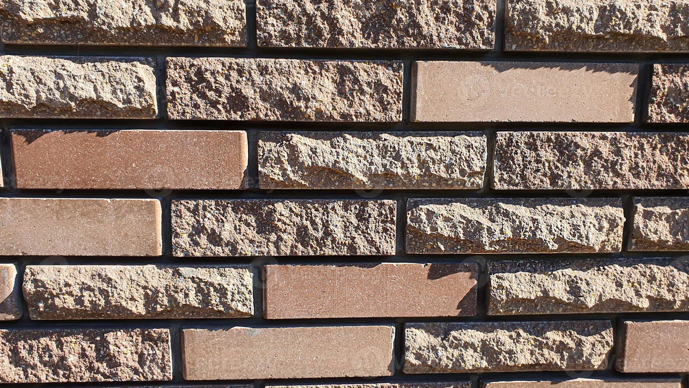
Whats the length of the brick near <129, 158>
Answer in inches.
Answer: About 9.8 inches.
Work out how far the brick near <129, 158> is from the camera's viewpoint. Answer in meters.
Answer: About 0.505 meters.
